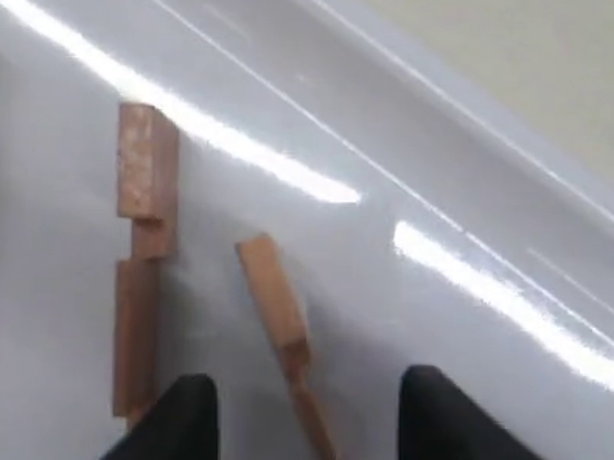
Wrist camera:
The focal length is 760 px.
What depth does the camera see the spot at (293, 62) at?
14.4 cm

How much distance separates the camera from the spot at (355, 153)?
14.5 cm

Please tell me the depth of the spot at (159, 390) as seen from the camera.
14.4 cm

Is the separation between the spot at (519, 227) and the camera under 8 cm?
no

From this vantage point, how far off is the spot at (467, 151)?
14.5 cm

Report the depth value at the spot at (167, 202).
13.6 cm

